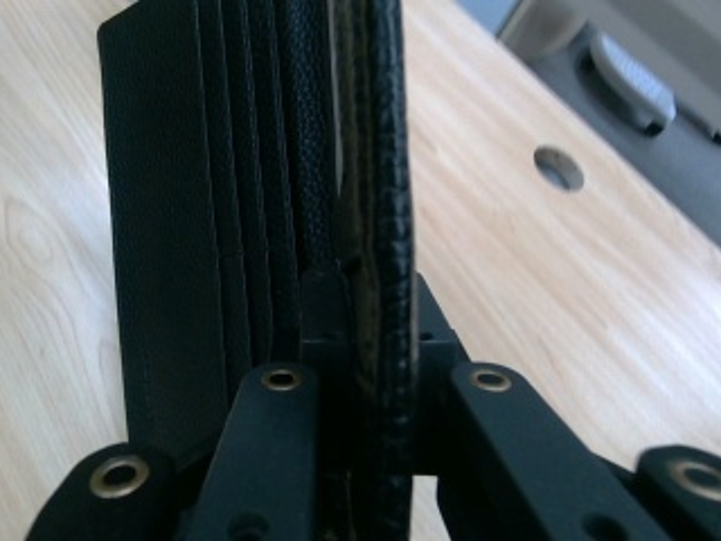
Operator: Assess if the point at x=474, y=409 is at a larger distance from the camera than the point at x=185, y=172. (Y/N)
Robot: N.
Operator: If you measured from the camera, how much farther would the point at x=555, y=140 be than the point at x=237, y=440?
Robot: Approximately 38.9 centimetres.
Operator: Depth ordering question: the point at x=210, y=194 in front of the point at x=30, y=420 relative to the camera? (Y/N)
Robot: Y.
